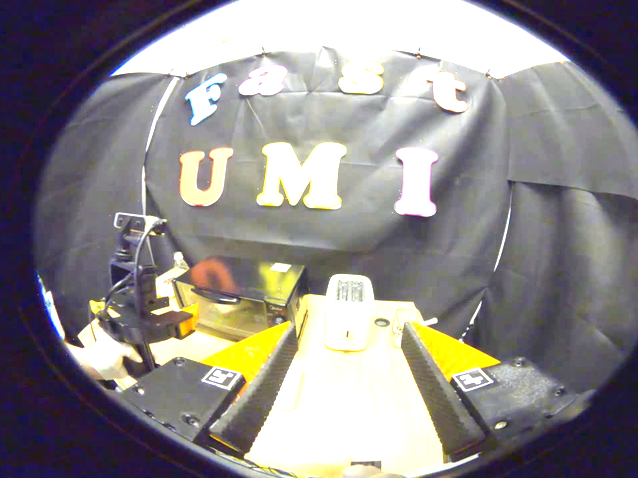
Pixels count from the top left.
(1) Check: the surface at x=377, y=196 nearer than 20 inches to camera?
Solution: nope
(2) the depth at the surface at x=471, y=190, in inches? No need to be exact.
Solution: Its depth is about 27 inches.
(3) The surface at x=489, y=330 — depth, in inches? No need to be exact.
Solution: I'd estimate 26 inches.
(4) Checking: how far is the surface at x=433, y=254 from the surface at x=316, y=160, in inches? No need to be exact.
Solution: About 26 inches, straight-line.
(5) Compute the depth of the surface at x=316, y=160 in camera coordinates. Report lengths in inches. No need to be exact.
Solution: The camera is 32 inches from the surface at x=316, y=160.
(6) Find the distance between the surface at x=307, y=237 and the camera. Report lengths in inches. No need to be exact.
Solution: Somewhere near 34 inches.
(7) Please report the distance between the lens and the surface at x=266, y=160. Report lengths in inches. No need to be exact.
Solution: 33 inches.
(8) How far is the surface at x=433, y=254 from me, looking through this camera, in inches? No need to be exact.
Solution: Close to 31 inches.
